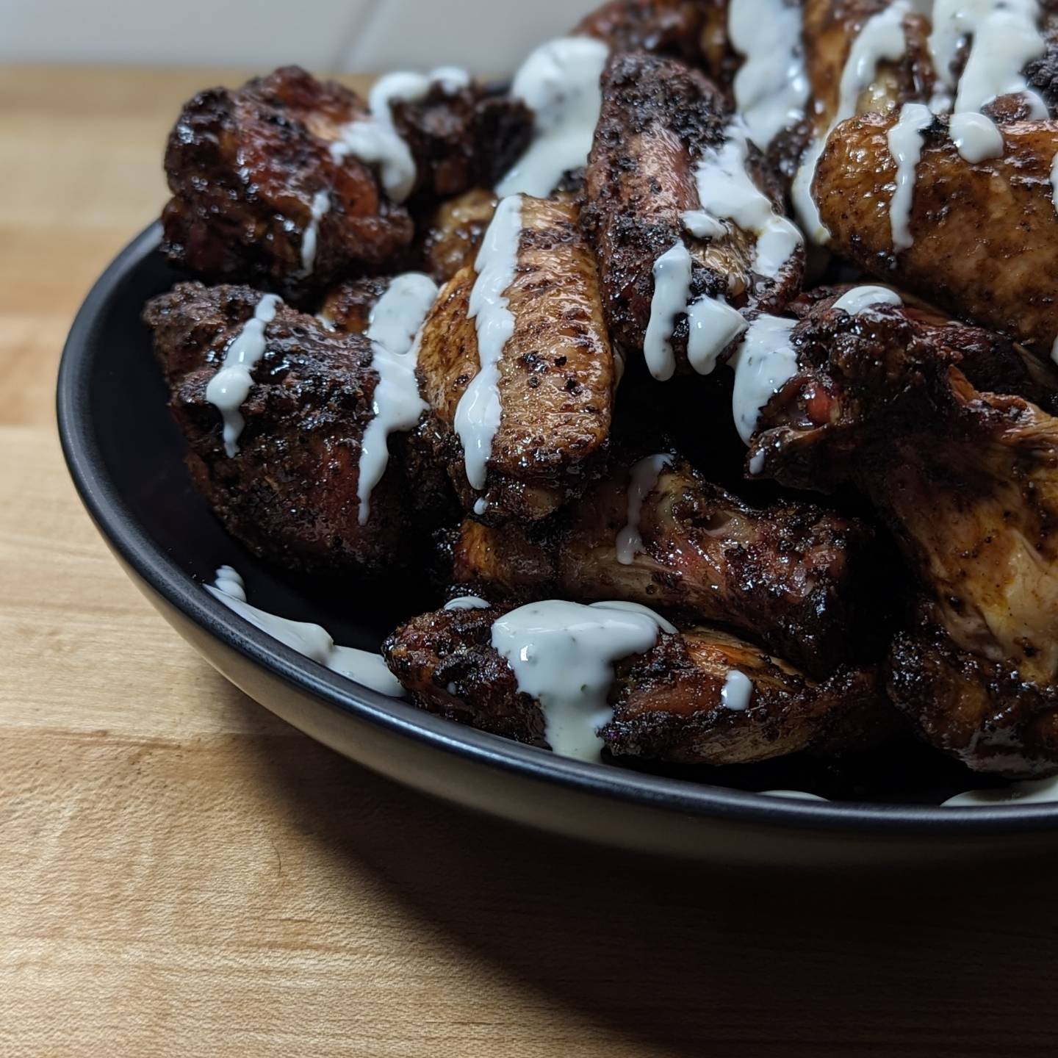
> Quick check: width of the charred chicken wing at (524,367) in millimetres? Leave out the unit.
35
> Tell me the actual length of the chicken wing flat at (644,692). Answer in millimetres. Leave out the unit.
85
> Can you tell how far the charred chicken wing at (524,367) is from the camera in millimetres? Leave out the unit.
327
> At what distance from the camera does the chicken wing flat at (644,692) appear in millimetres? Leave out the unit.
315
